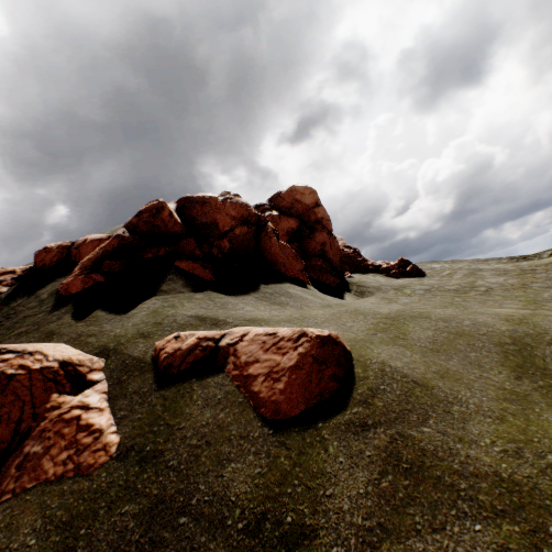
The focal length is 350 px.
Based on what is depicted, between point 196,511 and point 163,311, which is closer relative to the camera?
point 196,511

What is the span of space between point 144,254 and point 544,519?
595 inches

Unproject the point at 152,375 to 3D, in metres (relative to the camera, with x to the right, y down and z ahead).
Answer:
(-3.02, 2.46, 8.56)

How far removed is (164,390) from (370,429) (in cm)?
467

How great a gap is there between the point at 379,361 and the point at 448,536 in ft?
11.6

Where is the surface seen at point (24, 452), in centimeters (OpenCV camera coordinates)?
(-521, 368, 723)

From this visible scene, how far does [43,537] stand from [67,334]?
679cm

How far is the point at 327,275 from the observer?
78.4 feet

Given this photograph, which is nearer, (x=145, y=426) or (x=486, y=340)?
(x=145, y=426)

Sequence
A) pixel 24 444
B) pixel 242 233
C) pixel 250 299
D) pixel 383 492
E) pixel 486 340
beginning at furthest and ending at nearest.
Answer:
pixel 242 233
pixel 250 299
pixel 486 340
pixel 24 444
pixel 383 492

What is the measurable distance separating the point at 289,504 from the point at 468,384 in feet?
15.6

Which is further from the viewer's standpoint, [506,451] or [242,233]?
[242,233]

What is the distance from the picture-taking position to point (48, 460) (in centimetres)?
702

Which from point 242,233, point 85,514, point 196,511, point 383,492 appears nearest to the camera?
point 383,492

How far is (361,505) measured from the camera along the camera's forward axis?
16.0 feet

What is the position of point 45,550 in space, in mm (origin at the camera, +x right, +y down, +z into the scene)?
(-3662, 4378, 5467)

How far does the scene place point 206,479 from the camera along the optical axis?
18.9 ft

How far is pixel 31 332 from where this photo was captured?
495 inches

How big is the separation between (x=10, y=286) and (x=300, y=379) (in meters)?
17.9

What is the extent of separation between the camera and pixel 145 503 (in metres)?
5.70

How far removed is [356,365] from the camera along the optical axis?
762 centimetres

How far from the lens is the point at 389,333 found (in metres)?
9.97

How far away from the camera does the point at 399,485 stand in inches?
200
